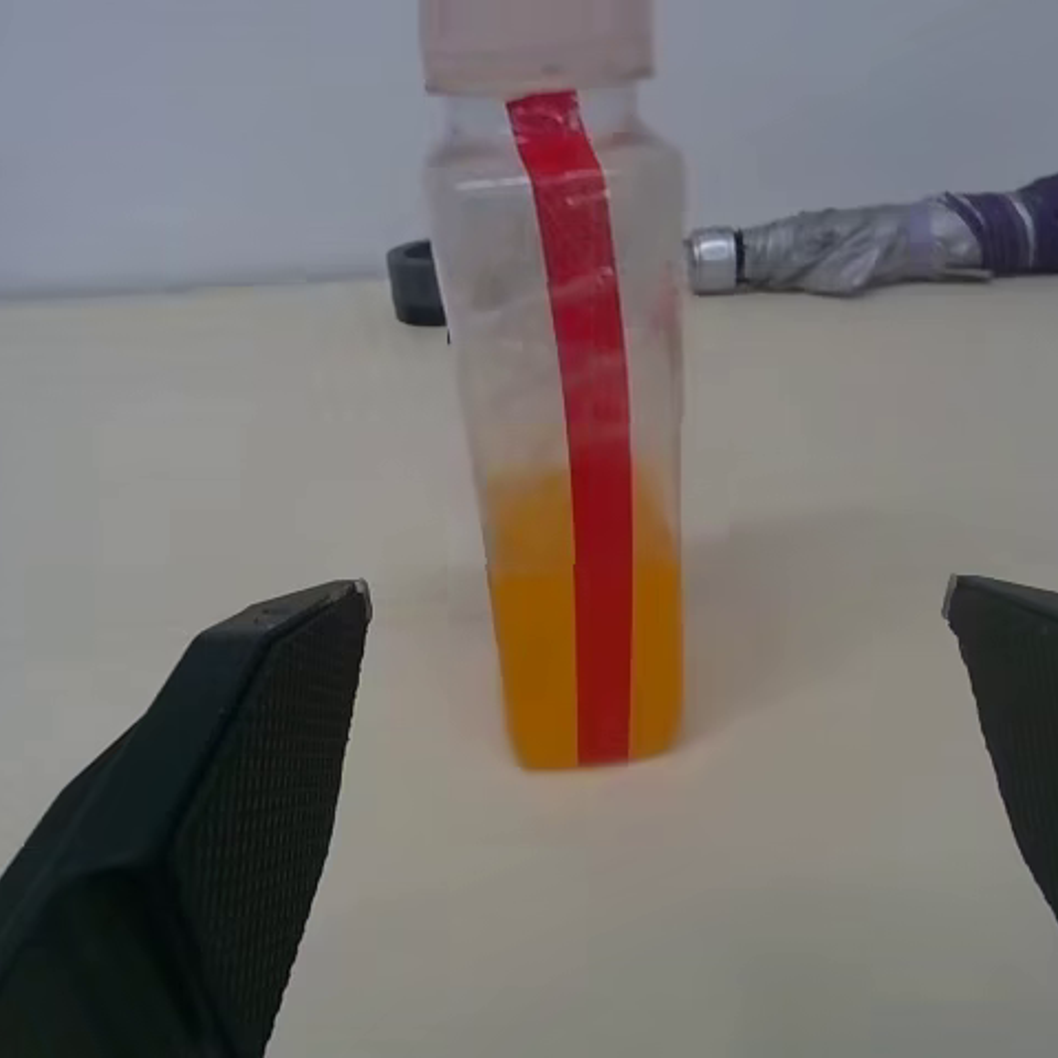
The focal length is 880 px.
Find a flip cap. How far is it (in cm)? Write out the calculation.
Position in the image: (508, 49)
Edges: (424, 48), (651, 48)
Span in pixels = 651 - 424 = 227 px
Actual span ~ 3.6 cm
Depth = focal length * actual span / span in pixels = 880 * 3.6 / 227 = 14.0 cm
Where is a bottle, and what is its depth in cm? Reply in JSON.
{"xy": [556, 197], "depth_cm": 13.6}
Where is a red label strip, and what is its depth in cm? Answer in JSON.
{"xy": [552, 137], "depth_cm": 13.6}
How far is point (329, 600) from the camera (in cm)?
9.2
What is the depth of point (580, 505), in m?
0.162
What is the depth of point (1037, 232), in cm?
47.8
